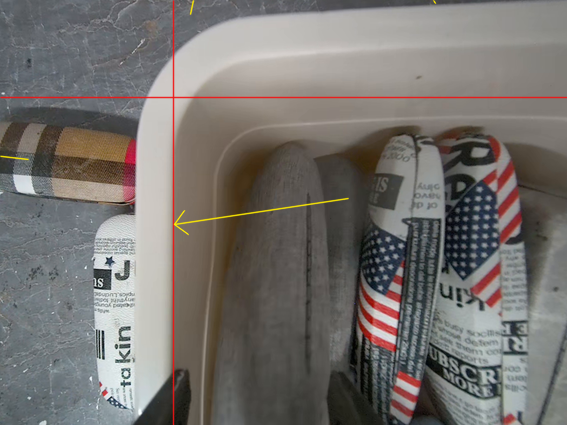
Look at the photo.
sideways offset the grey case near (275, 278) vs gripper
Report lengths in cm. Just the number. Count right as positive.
0.5
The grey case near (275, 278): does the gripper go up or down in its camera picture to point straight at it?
up
